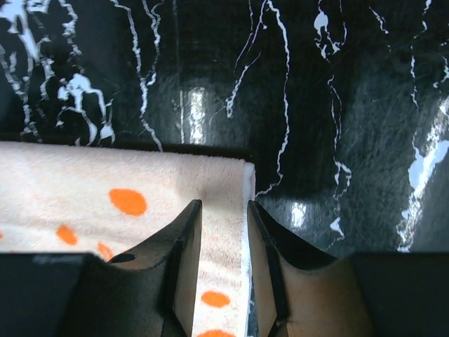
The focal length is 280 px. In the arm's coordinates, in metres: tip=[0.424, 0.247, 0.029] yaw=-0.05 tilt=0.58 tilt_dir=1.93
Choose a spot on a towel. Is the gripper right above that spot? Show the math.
Towel: at (71, 198)
Where the gripper would land: (227, 201)
Gap right in the image ≈ -0.109 m
Gap up in the image ≈ -0.009 m
Image right, in the arm's axes = (cos(yaw), sin(yaw)) = (cos(-0.05), sin(-0.05)) = (0.999, -0.050)
Image up, in the arm's axes = (-sin(yaw), cos(yaw)) = (0.050, 0.999)
Move = gap right × image right + gap up × image up = -0.109 × (0.999, -0.050) + (-0.009) × (0.050, 0.999) = (-0.109, -0.004) m
Goal = tip + move = (0.424, 0.247) + (-0.109, -0.004) = (0.315, 0.243) m
Length of the move = √((-0.109)² + (-0.004)²) = 0.109 m
Lined up (within 0.02 m)? 0.109 ≥ 0.02, so no
